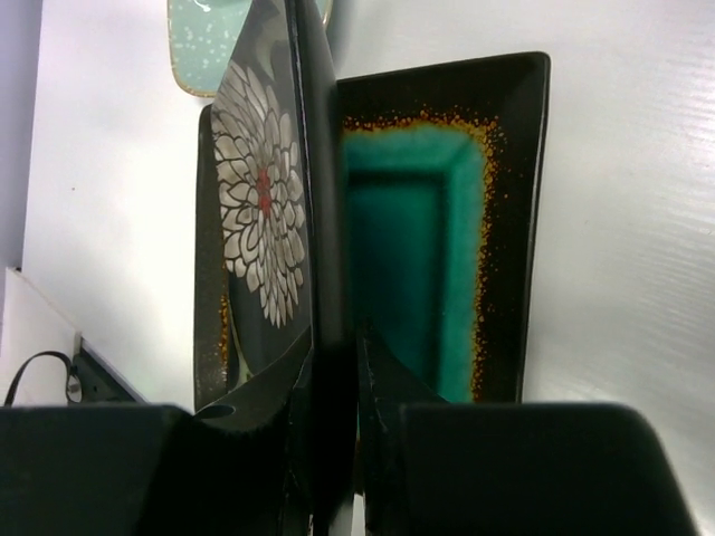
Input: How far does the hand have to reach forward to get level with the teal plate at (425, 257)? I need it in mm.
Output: 48
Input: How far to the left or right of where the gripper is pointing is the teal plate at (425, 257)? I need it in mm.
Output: right by 34
